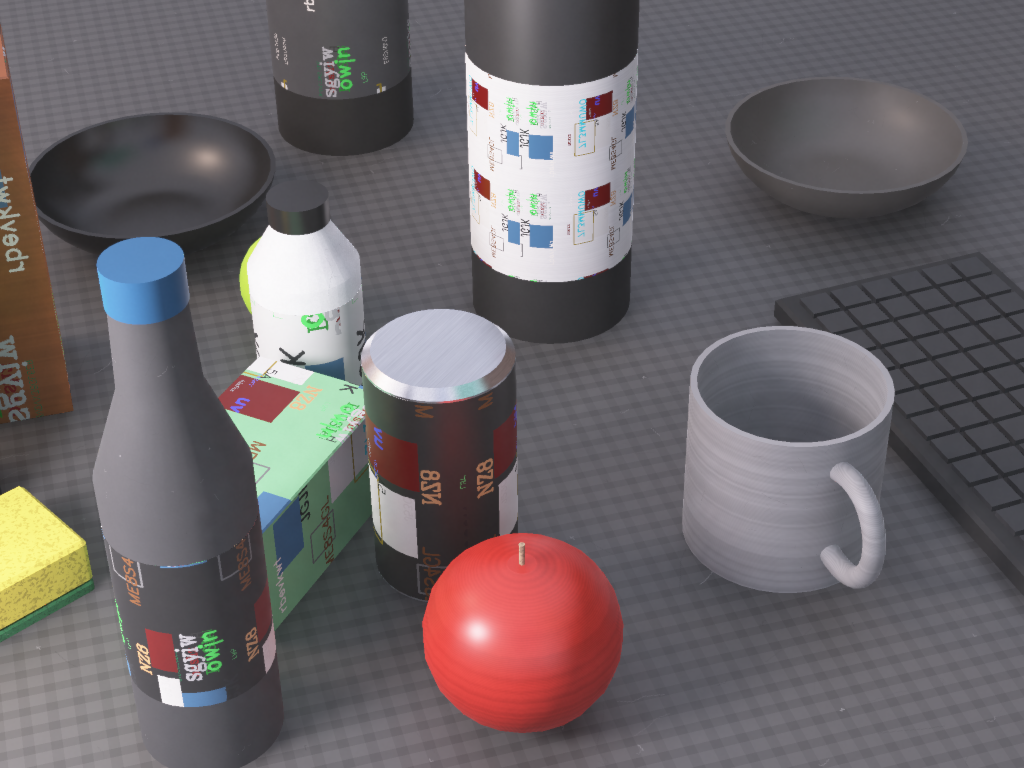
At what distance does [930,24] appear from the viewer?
130.0 centimetres

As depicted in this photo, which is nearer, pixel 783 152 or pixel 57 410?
pixel 57 410

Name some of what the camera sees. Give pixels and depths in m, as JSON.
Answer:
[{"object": "bowl", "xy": [152, 181], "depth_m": 1.125}, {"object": "can", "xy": [438, 442], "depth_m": 0.770}]

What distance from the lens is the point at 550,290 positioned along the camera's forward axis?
0.972 meters

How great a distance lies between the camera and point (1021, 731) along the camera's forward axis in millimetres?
766

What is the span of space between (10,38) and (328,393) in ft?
1.875

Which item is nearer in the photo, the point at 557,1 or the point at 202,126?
the point at 557,1

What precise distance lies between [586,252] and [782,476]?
21.5 centimetres

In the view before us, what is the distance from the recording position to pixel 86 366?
98.2cm

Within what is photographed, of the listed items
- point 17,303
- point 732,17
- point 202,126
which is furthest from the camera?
point 732,17

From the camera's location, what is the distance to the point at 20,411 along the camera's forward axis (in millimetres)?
940

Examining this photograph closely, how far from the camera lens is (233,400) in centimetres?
85.8

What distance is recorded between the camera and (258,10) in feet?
4.369

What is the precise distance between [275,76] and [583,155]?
11.99 inches

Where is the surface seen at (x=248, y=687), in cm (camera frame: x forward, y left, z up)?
(73.4, 10.5, -12.1)

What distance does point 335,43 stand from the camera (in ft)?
3.652

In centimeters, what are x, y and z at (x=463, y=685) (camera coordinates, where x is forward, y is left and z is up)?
(73.3, 1.9, -12.0)

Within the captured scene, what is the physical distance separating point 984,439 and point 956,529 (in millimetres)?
54
